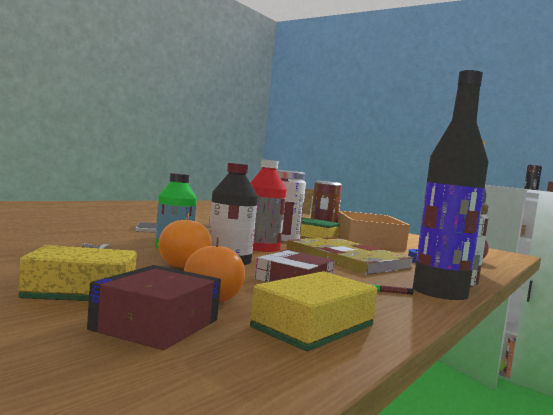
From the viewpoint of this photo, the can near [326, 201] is 103.1 cm away.
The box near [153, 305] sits 35.6 cm from the camera.
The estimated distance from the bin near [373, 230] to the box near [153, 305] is 63.9 cm.
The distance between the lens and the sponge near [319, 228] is 95.3 cm.
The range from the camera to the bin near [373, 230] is 92.2 cm.
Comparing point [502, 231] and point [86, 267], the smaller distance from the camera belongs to point [86, 267].
